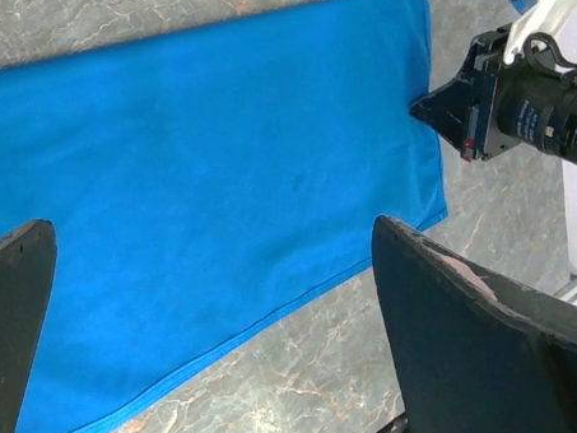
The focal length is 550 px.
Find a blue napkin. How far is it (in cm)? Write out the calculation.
Location: (214, 147)
Edge pixels: (100, 49), (173, 389)
Size in the image = √((173 − 100)² + (389 − 49)²) = 348 px
Real size ≈ 23.9 cm
Distance from the camera = focal length × real size ÷ size in the image = 550 × 23.9 ÷ 348 = 37.8 cm
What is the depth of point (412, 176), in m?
0.53
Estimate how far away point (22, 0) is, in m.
0.32
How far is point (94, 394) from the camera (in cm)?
35.5
